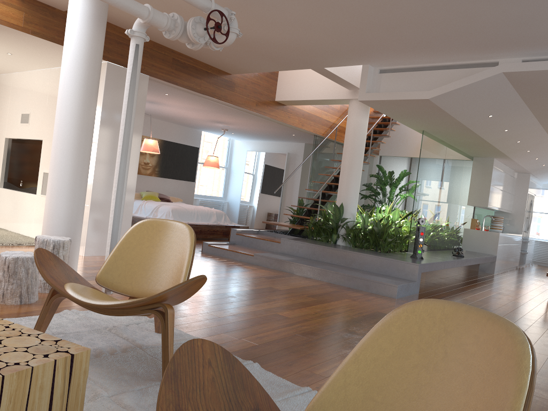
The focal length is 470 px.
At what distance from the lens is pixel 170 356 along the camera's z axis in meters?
2.29

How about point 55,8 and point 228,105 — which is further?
point 228,105

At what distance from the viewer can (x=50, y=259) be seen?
253 centimetres

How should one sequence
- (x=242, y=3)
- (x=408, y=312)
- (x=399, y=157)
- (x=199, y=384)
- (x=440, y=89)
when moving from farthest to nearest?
1. (x=399, y=157)
2. (x=440, y=89)
3. (x=242, y=3)
4. (x=408, y=312)
5. (x=199, y=384)

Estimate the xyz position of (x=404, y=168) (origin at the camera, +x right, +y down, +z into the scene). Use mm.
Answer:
(3075, -862, 11154)

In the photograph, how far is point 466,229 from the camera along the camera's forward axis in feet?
31.5

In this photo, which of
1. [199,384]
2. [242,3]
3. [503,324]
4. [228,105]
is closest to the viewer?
[503,324]

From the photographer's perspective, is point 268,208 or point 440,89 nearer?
point 440,89

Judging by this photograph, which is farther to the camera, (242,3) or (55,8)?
(55,8)

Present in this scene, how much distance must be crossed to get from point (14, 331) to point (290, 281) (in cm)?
445

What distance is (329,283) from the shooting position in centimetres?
575

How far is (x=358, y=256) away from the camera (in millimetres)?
6264

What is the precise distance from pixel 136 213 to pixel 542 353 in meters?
7.18

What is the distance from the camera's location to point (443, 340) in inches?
49.5

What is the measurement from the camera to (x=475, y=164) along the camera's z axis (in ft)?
31.5

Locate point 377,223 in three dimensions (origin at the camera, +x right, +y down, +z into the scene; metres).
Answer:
(1.54, 0.27, 7.08)

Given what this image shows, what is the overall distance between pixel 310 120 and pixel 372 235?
3.06m

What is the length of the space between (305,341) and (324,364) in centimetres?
43

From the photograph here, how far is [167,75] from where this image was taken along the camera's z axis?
20.3 ft

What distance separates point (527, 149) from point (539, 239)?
5.92m

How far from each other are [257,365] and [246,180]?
389 inches

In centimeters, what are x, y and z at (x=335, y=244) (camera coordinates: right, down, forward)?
(92, 58, 712)

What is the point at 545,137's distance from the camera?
7.92 metres
